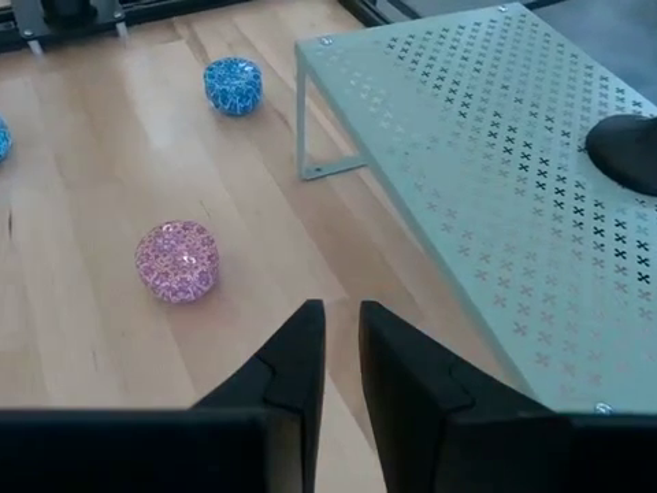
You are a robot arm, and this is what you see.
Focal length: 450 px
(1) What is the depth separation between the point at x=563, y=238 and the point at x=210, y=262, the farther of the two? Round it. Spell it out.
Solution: nine centimetres
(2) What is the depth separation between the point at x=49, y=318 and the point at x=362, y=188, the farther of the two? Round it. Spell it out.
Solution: eleven centimetres
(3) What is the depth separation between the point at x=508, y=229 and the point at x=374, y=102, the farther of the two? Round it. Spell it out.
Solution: five centimetres
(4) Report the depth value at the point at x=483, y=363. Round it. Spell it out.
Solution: thirty-five centimetres
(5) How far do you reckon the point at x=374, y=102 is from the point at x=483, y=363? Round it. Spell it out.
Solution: twenty-one centimetres
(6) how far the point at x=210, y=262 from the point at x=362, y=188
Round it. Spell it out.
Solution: eighteen centimetres
